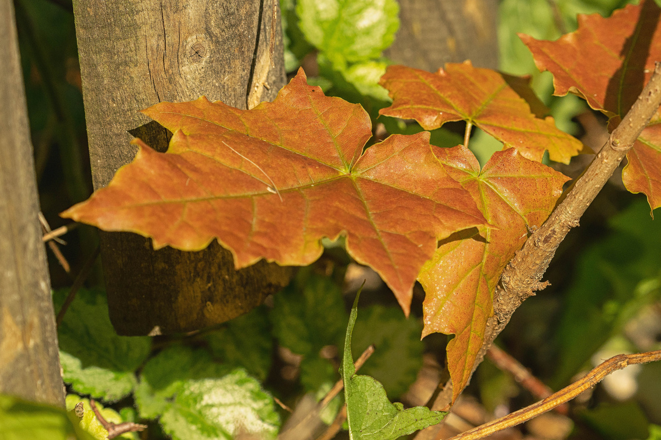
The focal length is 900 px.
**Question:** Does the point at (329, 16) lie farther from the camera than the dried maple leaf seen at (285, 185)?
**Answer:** Yes

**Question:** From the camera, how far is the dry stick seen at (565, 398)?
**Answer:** 28.0 centimeters

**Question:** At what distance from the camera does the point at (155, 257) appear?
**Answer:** 29.2 centimeters

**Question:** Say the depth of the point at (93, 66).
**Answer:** 27.6 centimeters

